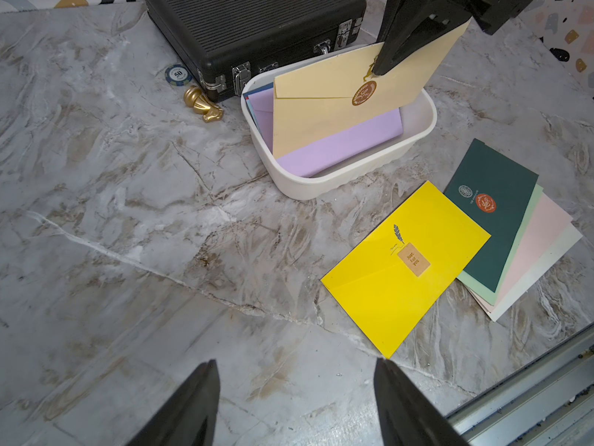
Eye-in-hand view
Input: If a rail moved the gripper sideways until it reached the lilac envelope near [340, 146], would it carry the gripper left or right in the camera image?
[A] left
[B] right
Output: [B] right
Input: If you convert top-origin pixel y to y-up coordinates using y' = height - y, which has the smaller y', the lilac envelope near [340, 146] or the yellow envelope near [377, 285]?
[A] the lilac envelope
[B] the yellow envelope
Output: [B] the yellow envelope
